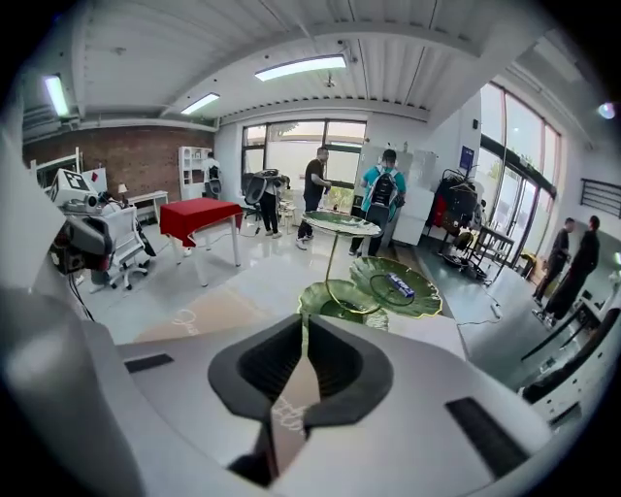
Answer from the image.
Of the two, the spot at pixel (313, 274) and the spot at pixel (424, 330), which one is farther back? The spot at pixel (313, 274) lies farther out.
Straight-line distance, the spot at pixel (332, 132) to the spot at pixel (313, 274)? Approximately 3.65 m.
Work out which of the spot at pixel (332, 132) and the spot at pixel (419, 236) is closer to the camera. Should be the spot at pixel (419, 236).
Check whether the distance from the camera to the spot at pixel (245, 144) exceeds 2 m. (Y/N) Y.
Depth to the spot at pixel (235, 215), please. Approximately 1.50 m.
What is the distance between the camera and the spot at pixel (303, 119)? It's 2.99 m away.
Find the real distance, not the image one, between the spot at pixel (245, 144) and the spot at pixel (235, 215). Straight line: 3.79 m.
